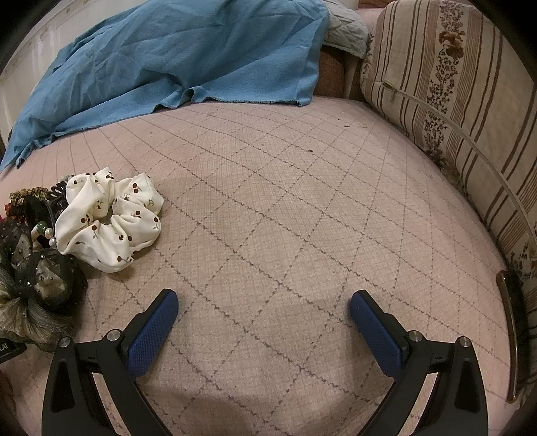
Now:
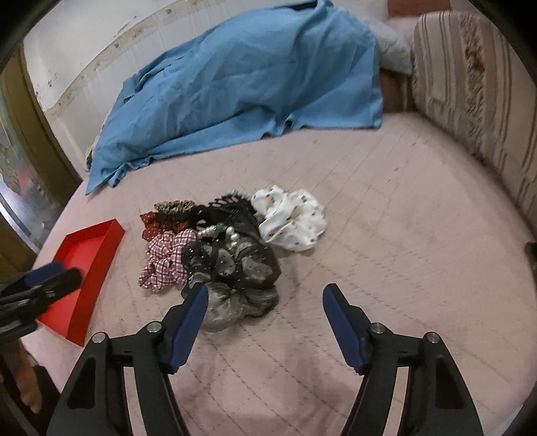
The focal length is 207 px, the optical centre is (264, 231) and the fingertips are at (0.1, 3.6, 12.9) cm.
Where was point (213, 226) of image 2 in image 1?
[36, 226]
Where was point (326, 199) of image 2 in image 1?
[181, 188]
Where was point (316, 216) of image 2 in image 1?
[141, 216]
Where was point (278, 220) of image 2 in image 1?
[69, 222]
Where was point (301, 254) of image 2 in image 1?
[111, 277]
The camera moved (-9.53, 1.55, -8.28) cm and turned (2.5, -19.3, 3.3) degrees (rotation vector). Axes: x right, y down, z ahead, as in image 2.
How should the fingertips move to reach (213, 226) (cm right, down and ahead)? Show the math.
Match in image 1: (36, 226)
Lens distortion: too large to triangulate
Depth ≈ 23.2 cm
Right of the camera = (x − centre x) × depth ÷ focal length = (213 − 264) × 23.2 ÷ 207 = -5.7 cm
Down from the camera = (y − centre y) × depth ÷ focal length = (226 − 231) × 23.2 ÷ 207 = -0.6 cm
Offset = (right, down, depth) − fingertips = (-5.7, -0.6, 23.2) − (0.1, 3.6, 12.9) = (-5.8, -4.2, 10.3) cm
Between the fingers? no
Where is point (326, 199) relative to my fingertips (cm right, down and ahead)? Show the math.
Match in image 1: (181, 188)
Lens distortion: too large to triangulate
Depth ≈ 25.8 cm
Right of the camera ≈ 8.0 cm
Down from the camera ≈ -4.1 cm
Offset = (right, down, depth) − fingertips = (8.0, -4.1, 25.8) − (0.1, 3.6, 12.9) = (7.9, -7.7, 12.9) cm
Between the fingers? no
